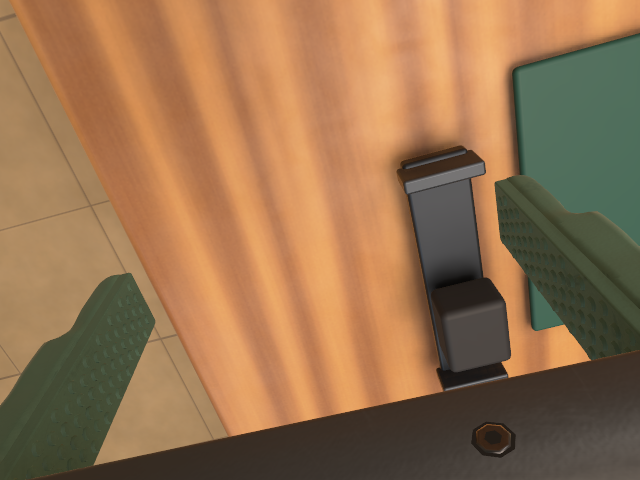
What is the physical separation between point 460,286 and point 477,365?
57mm

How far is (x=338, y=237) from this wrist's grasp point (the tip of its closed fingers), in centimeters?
22.8

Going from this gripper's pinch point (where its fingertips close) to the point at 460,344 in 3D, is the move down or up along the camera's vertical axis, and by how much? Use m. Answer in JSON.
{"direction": "down", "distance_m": 0.067}

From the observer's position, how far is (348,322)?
41.7 cm

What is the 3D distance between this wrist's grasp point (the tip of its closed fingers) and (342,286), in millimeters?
251

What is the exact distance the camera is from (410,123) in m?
0.342

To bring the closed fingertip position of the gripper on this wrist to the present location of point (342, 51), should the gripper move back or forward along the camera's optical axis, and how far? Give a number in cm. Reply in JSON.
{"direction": "forward", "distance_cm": 16.6}

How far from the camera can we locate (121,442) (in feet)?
4.895

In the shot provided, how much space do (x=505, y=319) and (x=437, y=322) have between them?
47mm

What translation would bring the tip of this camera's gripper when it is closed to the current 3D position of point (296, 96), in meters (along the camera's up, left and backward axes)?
(0.099, 0.014, -0.177)

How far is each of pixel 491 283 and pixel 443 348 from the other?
59 millimetres

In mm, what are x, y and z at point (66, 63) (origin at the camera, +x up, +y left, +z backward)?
(110, 158, -312)

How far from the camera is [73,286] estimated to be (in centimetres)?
123.6

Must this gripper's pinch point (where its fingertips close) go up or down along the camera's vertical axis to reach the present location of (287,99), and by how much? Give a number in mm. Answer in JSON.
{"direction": "up", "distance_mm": 98}

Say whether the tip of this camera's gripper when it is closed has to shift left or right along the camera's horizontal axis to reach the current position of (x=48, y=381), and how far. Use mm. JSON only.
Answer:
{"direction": "left", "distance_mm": 59}

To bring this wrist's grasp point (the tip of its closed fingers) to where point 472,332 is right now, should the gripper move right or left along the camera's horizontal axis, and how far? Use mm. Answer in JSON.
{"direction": "right", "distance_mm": 106}

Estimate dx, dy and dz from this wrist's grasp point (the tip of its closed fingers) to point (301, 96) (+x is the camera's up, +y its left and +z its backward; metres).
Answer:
(0.099, 0.011, -0.177)

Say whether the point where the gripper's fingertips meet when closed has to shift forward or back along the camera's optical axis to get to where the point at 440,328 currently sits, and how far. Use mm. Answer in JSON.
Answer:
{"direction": "forward", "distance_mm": 199}

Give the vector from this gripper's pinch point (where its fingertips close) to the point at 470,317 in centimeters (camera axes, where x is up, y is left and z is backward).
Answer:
(-4.7, -10.3, -18.2)

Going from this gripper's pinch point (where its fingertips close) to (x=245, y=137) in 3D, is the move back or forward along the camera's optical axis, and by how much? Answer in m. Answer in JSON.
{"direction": "forward", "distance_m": 0.188}
